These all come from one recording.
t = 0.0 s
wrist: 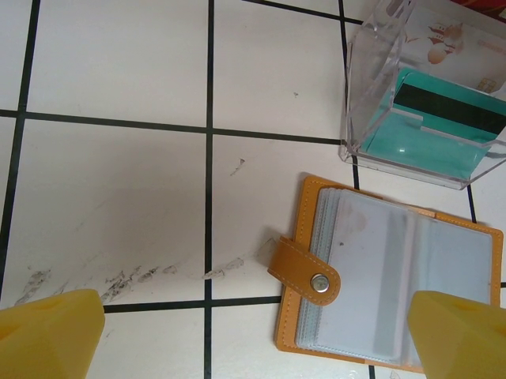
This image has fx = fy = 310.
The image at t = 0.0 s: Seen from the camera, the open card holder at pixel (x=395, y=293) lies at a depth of 19.0 cm.
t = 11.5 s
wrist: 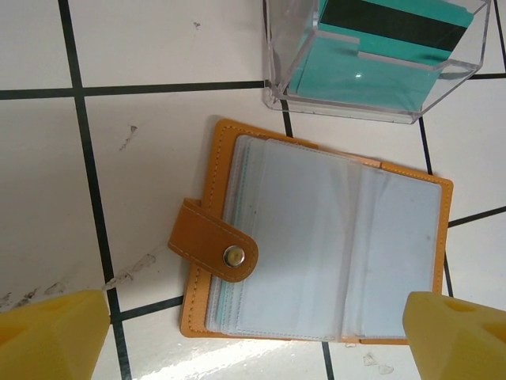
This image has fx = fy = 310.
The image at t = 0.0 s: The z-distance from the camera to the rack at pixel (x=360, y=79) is 21.0 cm.
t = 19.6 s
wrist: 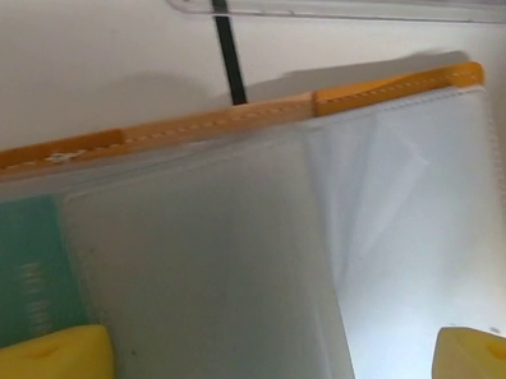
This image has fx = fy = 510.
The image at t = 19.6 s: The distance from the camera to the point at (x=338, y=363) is 12.0 cm.
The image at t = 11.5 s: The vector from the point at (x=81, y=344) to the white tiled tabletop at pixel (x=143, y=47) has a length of 12.6 cm.
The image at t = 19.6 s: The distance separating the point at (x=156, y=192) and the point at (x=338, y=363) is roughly 5.9 cm.
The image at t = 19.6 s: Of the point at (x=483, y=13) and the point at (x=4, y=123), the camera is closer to the point at (x=4, y=123).
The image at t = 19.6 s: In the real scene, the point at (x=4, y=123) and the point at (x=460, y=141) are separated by 10.9 cm, point to point.
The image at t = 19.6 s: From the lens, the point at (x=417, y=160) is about 12.7 cm away.
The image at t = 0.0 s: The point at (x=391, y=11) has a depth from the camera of 19.2 cm.
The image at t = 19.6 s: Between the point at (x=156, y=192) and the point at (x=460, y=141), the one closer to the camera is the point at (x=156, y=192).
